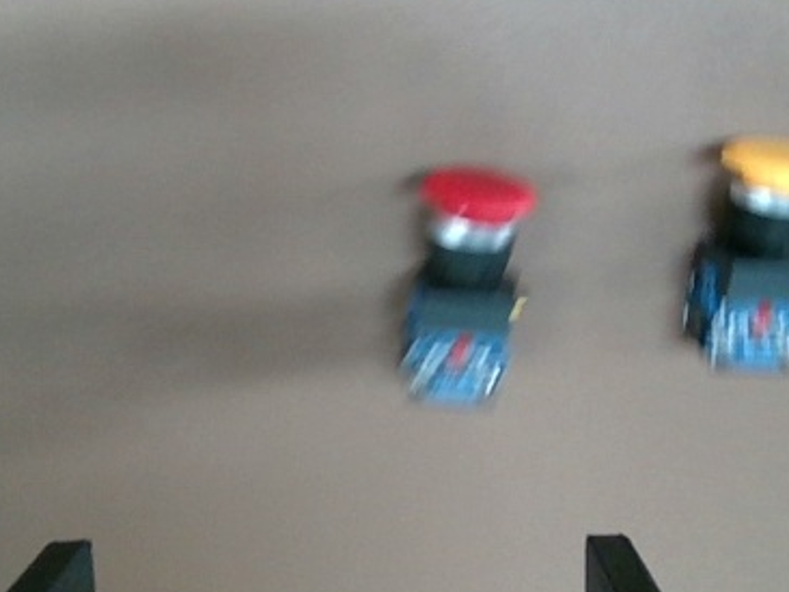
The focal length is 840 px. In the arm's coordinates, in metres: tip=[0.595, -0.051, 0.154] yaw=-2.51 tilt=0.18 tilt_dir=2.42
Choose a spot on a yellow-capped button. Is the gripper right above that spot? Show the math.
Yellow-capped button: pixel (774, 164)
Where the gripper would land: (344, 293)
Offset right in the image ≈ 0.145 m
Offset up in the image ≈ 0.050 m
Image right, in the arm's axes = (cos(yaw), sin(yaw)) = (cos(-2.51), sin(-2.51)) = (-0.807, -0.590)
Image up, in the arm's axes = (-sin(yaw), cos(yaw)) = (0.590, -0.807)
Move = offset right × image right + offset up × image up = 0.145 × (-0.807, -0.590) + 0.050 × (0.590, -0.807) = (-0.088, -0.126) m
Target = tip + move = (0.595, -0.051) + (-0.088, -0.126) = (0.507, -0.177) m
Distance to move = √((-0.088)² + (-0.126)²) = 0.154 m
Lined up (within 0.02 m)? 0.154 ≥ 0.02, so no
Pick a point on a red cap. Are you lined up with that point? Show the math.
Red cap: pixel (483, 196)
Where the gripper would land: (344, 293)
Offset right in the image ≈ 0.048 m
Offset up in the image ≈ 0.040 m
Image right, in the arm's axes = (cos(yaw), sin(yaw)) = (cos(-2.51), sin(-2.51)) = (-0.807, -0.590)
Image up, in the arm's axes = (-sin(yaw), cos(yaw)) = (0.590, -0.807)
Move = offset right × image right + offset up × image up = 0.048 × (-0.807, -0.590) + 0.040 × (0.590, -0.807) = (-0.015, -0.061) m
Target = tip + move = (0.595, -0.051) + (-0.015, -0.061) = (0.580, -0.112) m
Distance to move = √((-0.015)² + (-0.061)²) = 0.063 m
Lined up (within 0.02 m)? 0.063 ≥ 0.02, so no
